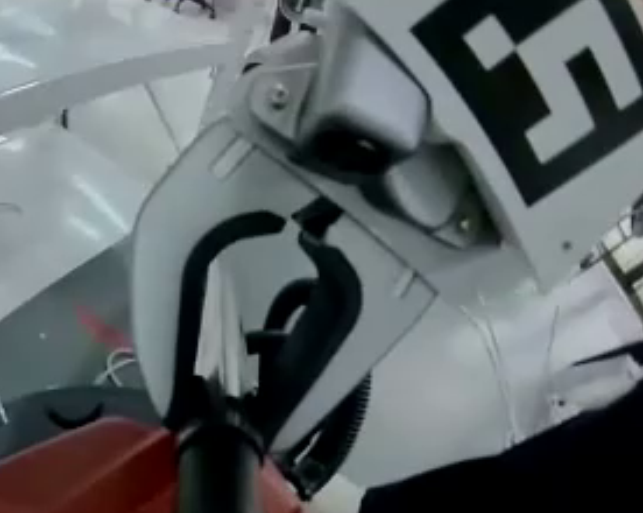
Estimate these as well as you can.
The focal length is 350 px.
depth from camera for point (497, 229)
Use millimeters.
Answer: 126 mm.
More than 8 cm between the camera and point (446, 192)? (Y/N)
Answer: Y.
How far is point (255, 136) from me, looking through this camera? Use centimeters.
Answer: 10.3 cm.
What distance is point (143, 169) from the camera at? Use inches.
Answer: 41.1 in.
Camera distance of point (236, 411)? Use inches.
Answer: 4.7 in.
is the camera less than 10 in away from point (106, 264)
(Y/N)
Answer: N.
